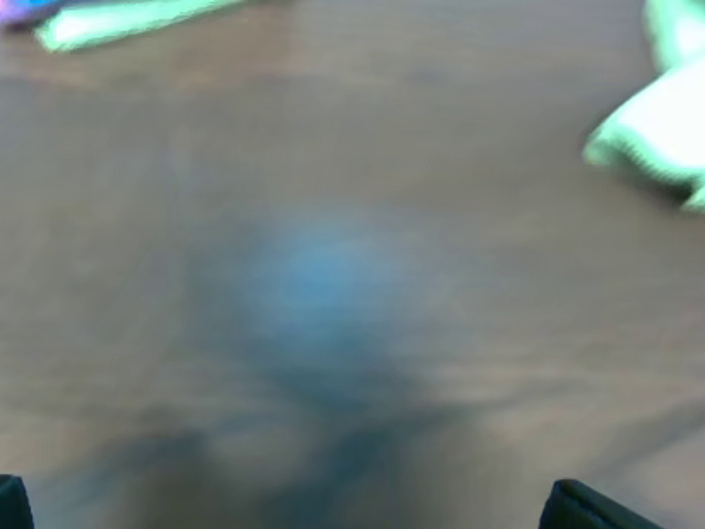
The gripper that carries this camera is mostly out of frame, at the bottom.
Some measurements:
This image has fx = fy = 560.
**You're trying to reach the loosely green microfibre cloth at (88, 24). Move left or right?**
left

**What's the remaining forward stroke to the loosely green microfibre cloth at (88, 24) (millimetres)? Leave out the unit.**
258

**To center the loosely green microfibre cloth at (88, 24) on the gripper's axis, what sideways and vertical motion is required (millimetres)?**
101 left; 79 up

